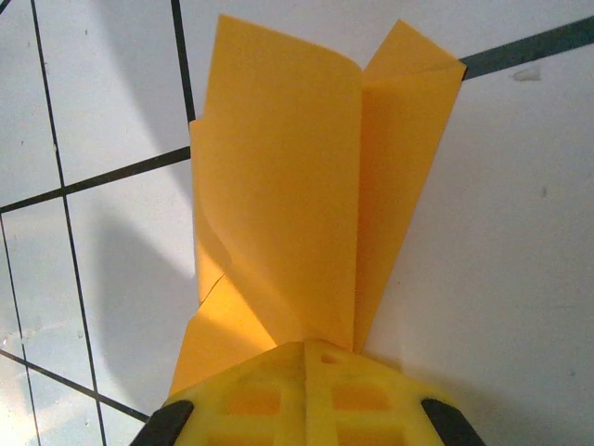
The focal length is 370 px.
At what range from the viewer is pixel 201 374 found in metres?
0.120

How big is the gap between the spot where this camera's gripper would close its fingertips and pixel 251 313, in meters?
0.021

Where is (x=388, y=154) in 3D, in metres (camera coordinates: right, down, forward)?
(0.019, -0.015, 0.074)

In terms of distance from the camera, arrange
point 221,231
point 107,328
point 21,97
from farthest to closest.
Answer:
point 21,97, point 107,328, point 221,231

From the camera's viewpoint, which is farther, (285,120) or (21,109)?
(21,109)

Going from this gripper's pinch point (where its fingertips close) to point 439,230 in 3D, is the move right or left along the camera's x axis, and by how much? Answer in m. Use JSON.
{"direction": "right", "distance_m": 0.026}

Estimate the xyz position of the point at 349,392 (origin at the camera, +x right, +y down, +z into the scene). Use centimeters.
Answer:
(1.0, 3.3, 7.2)

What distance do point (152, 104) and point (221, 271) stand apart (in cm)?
6.1

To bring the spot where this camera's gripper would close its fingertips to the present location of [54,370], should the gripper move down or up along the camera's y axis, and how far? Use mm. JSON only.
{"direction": "down", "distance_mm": 48}

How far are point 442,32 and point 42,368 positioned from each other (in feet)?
0.875

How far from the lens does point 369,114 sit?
76 mm

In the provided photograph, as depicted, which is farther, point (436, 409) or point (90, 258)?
point (90, 258)

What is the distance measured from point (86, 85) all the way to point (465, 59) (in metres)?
0.143

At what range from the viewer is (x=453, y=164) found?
0.225ft

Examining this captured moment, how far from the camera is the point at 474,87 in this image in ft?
0.212

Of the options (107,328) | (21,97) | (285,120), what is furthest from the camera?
(21,97)

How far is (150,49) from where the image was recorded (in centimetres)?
11.9

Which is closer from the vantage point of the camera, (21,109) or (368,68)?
(368,68)

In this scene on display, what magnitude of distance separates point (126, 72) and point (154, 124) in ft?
0.081

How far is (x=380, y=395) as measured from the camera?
6.9 centimetres

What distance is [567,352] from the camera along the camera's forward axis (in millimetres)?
61

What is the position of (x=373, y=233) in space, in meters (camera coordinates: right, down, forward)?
(0.016, 0.001, 0.079)

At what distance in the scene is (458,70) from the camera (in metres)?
0.066

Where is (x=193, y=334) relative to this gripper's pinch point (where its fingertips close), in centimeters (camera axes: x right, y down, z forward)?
(-3.6, 0.1, 2.8)

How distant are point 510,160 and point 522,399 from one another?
0.043m

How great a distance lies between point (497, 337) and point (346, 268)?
0.105 feet

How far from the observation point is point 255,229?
0.317ft
